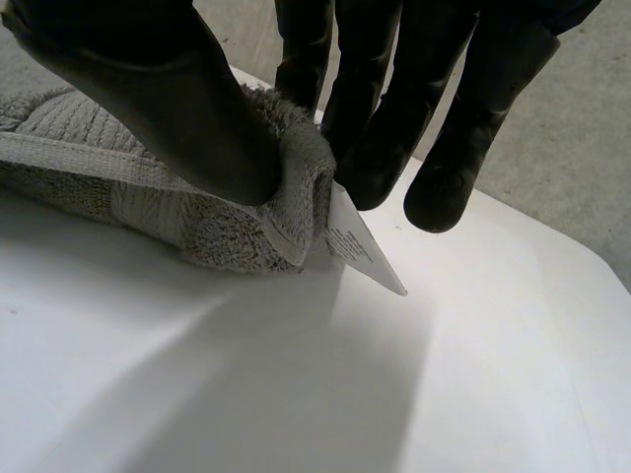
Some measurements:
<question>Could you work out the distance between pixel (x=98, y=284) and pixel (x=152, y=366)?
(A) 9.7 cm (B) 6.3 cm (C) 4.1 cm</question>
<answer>(C) 4.1 cm</answer>
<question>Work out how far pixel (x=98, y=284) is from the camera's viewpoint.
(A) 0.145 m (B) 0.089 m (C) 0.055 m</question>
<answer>(A) 0.145 m</answer>
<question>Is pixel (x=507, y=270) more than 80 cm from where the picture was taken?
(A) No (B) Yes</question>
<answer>(A) No</answer>
